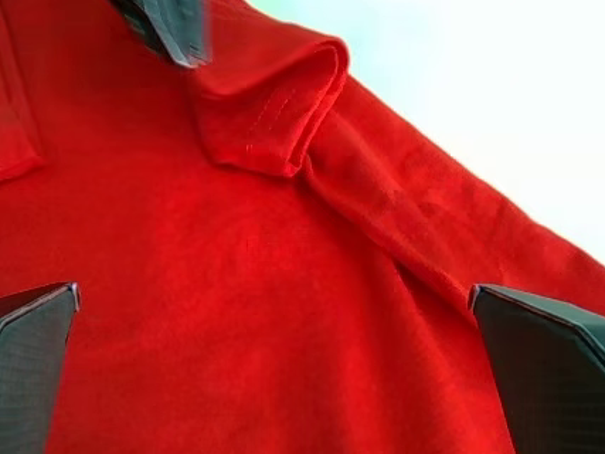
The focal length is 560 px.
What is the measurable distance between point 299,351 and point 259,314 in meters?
0.02

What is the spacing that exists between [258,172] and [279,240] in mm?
31

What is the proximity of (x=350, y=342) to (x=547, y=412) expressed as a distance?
0.08 m

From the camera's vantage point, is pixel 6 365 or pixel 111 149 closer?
pixel 6 365

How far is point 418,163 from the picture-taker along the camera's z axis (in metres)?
0.20

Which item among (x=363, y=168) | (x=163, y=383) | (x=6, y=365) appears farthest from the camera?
(x=363, y=168)

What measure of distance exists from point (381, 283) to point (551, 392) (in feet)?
0.31

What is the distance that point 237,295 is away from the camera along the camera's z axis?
166 millimetres

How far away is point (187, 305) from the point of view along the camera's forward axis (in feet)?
0.53

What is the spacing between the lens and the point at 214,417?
0.469 ft

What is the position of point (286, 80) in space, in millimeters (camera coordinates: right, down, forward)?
(-6, -56, 213)

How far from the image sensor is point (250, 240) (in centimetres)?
17.9

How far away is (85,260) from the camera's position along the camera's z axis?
168 millimetres

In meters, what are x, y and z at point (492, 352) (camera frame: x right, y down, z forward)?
(0.033, 0.022, 0.101)

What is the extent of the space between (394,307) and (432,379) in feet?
0.08

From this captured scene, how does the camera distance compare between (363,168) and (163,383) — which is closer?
(163,383)

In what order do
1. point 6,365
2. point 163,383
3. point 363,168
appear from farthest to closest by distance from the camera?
point 363,168 → point 163,383 → point 6,365

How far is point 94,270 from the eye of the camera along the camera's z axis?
0.17 m

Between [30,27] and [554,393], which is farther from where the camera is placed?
[30,27]

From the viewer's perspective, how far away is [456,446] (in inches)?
5.64

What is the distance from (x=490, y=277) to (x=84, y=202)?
0.14m

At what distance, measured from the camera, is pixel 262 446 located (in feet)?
0.46

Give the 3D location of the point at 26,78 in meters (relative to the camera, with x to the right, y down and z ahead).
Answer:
(-0.110, -0.059, 0.213)
